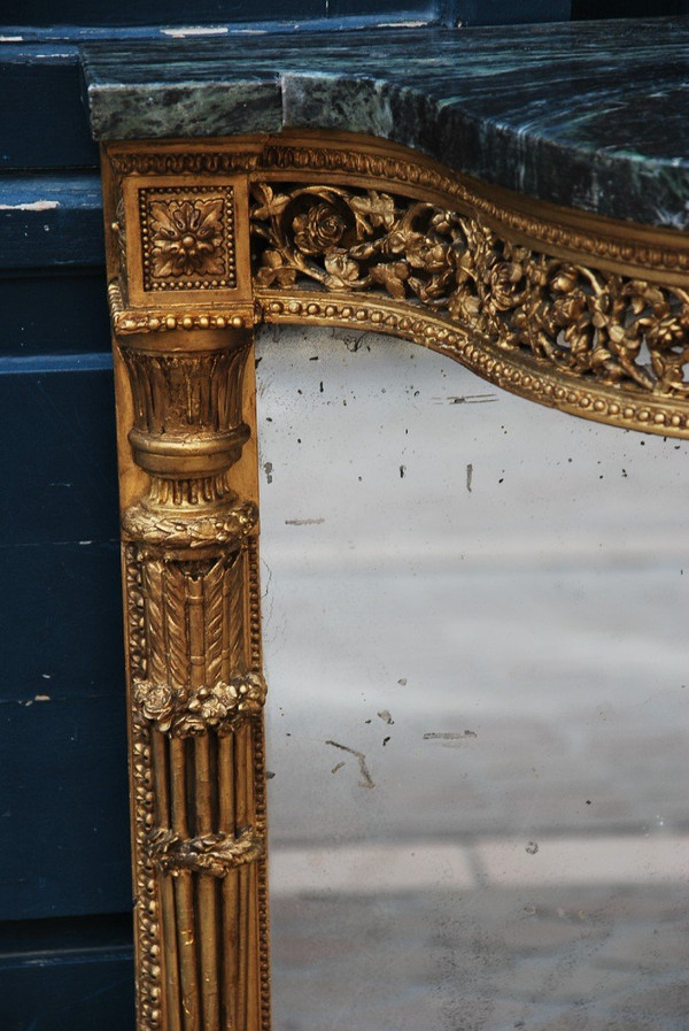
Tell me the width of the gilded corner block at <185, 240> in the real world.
0.3 ft
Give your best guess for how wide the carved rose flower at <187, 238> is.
0.2 ft
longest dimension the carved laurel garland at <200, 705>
0.3 ft
